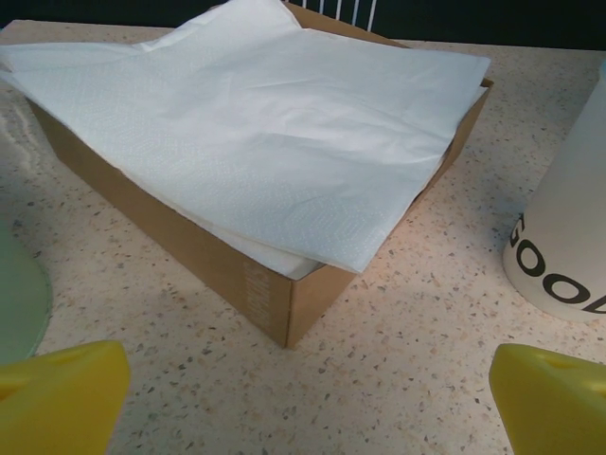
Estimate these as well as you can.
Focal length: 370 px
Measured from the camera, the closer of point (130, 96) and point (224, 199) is point (224, 199).
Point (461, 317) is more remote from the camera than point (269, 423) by 0.038 meters.
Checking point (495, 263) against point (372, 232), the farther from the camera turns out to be point (495, 263).
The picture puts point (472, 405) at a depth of 0.161 meters.
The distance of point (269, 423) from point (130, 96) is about 0.185 meters.
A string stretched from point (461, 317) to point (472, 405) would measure 0.043 meters.
